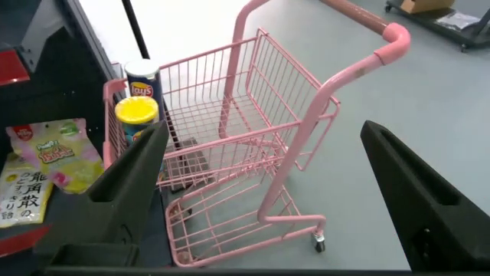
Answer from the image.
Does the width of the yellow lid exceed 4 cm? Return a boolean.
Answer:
True
